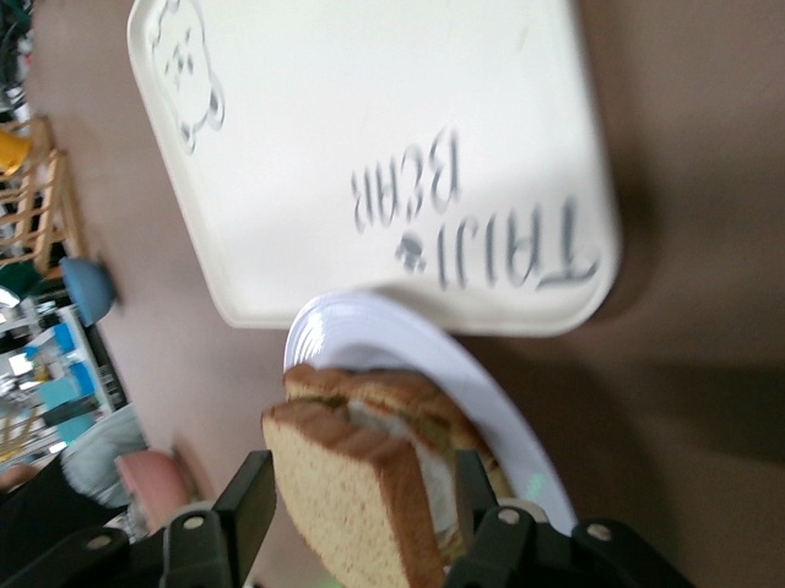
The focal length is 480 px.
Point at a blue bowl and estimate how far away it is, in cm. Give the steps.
Position in the image: (88, 282)
Edges: (75, 259), (104, 316)
Size in pixels = √((104 − 75)² + (316 − 259)²) = 64 px
Physical size ≈ 11.7 cm
Depth = focal length × physical size ÷ size in pixels = 480 × 11.7 ÷ 64 = 87.8 cm
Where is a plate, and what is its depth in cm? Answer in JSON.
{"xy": [345, 330], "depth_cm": 25.6}
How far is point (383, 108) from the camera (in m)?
0.217
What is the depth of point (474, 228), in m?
0.199
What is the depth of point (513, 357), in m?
0.210
